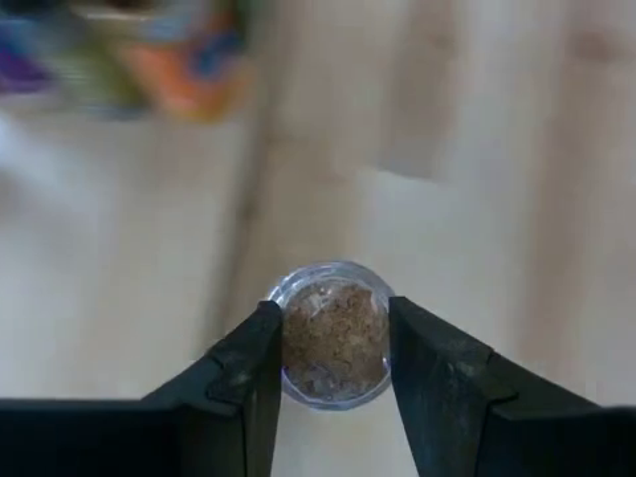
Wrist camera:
Can you tell how far the small cork-lidded jar located at <331, 337> is from the camera?
10.2 cm
Find which of the surface at <387, 453> and the surface at <635, 61> lies farther from the camera.
The surface at <635, 61>
From the camera's point of view, is the surface at <561, 363> or the surface at <478, 32> farther away?
The surface at <478, 32>
Find the distance between the surface at <96, 65> and the camera.
19.5 cm
